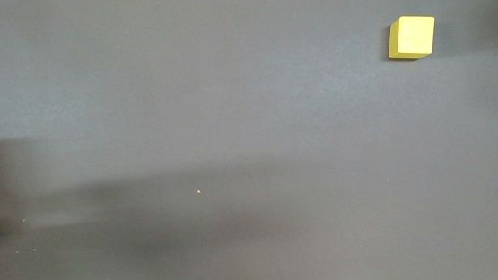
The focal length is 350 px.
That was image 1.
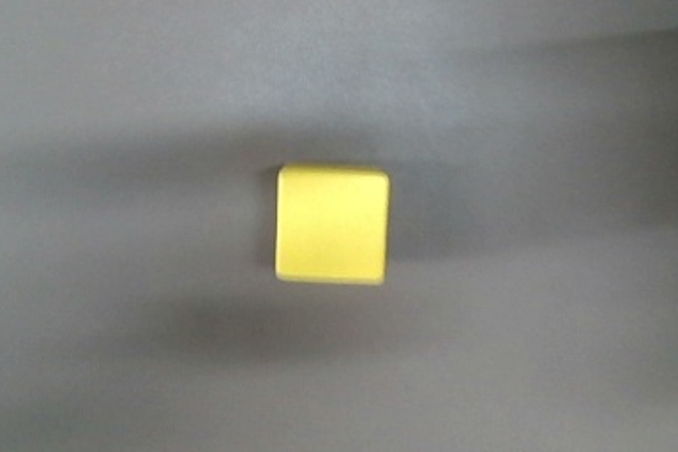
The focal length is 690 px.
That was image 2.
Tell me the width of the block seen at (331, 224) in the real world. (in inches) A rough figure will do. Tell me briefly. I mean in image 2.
The width of the block seen at (331, 224) is 2in.
